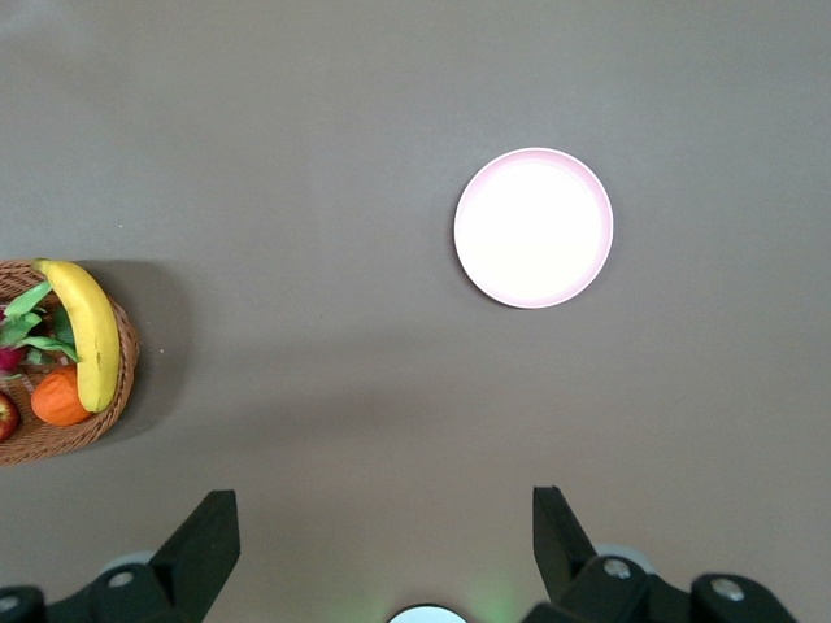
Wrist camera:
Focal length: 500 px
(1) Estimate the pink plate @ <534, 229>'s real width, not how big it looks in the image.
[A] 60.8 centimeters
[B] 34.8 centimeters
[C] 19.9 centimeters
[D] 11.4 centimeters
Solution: C
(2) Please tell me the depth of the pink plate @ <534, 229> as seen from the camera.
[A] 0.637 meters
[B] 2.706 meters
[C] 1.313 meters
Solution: A
